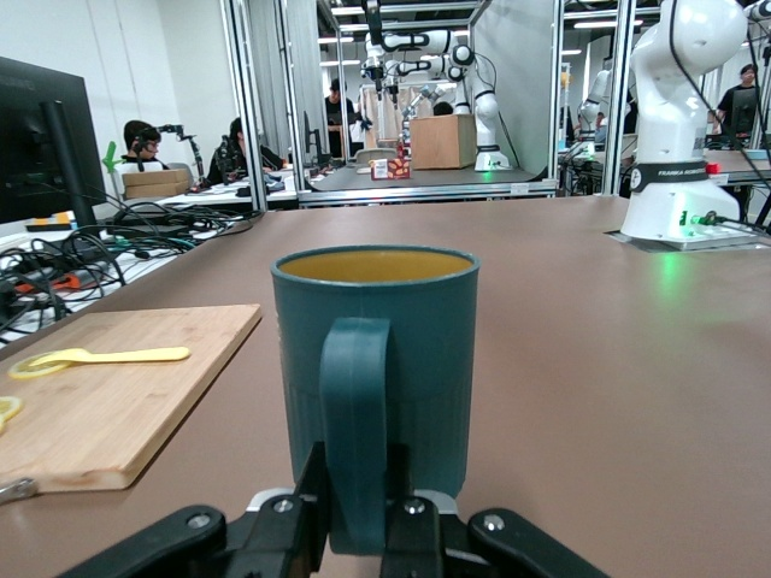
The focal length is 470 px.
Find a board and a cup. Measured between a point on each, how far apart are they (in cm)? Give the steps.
Board: pixel (109, 405), depth ≈ 39.1 cm
Cup: pixel (375, 363), depth ≈ 12.4 cm
Offset in the image plane ≈ 24.5 cm
Depth offset = 39.1 - 12.4 = 26.7 cm
Distance = sqrt(offset in the image plane^2 + depth offset^2) = sqrt(24.5^2 + 26.7^2) = 36.2 cm
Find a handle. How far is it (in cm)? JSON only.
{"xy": [358, 422], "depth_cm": 12.6}
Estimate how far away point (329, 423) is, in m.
0.128
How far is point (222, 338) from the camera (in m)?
0.515
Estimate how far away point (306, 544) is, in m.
0.117
